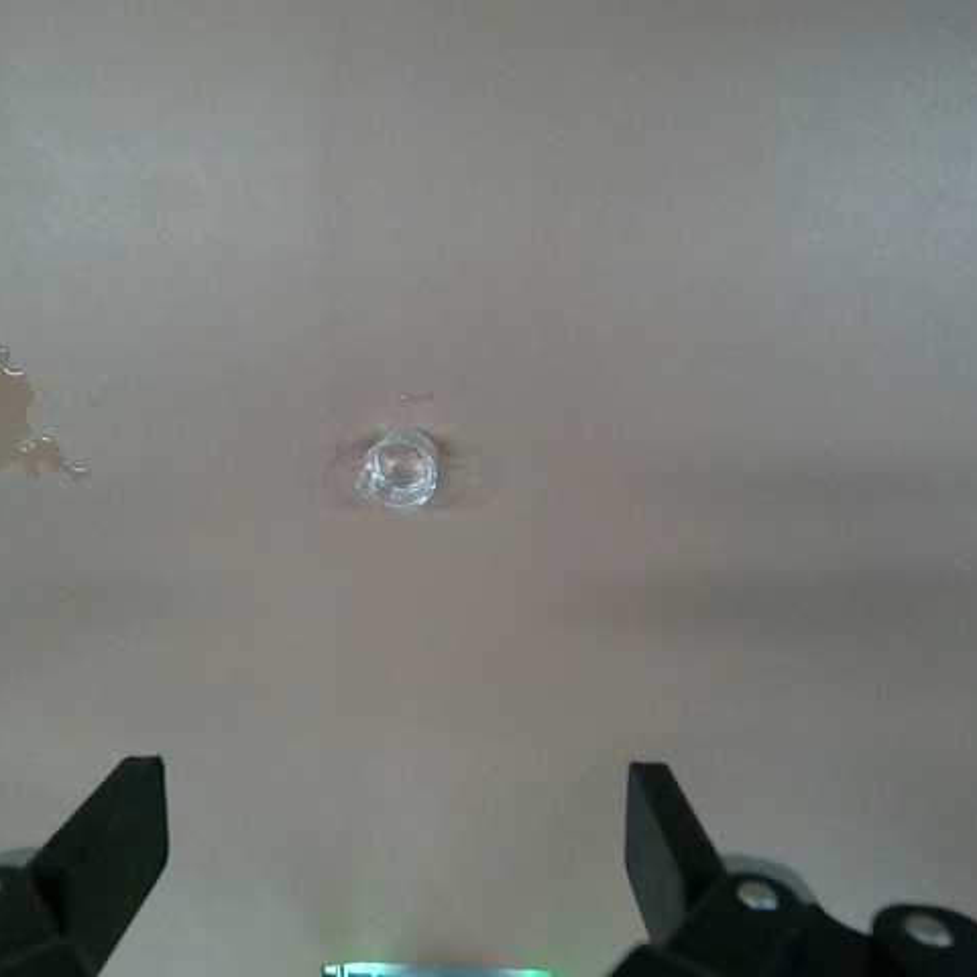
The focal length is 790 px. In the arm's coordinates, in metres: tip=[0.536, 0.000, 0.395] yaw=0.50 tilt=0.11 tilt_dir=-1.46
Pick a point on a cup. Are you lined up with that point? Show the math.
Cup: pixel (401, 471)
Where the gripper would land: (458, 450)
Gap right in the image ≈ -0.040 m
Gap up in the image ≈ -0.015 m
Image right, in the arm's axes = (cos(yaw), sin(yaw)) = (cos(0.50), sin(0.50)) = (0.878, 0.479)
Image up, in the arm's axes = (-sin(yaw), cos(yaw)) = (-0.479, 0.878)
Move = gap right * image right + gap up * image up = -0.040 * (0.878, 0.479) + (-0.015) * (-0.479, 0.878) = (-0.028, -0.032) m
New position = tip + move = (0.536, 0.000) + (-0.028, -0.032) = (0.508, -0.032) m
Length of the move = sqrt((-0.028)^2 + (-0.032)^2) = 0.043 m
Lined up (within 0.02 m)? 0.043 >= 0.02, so no
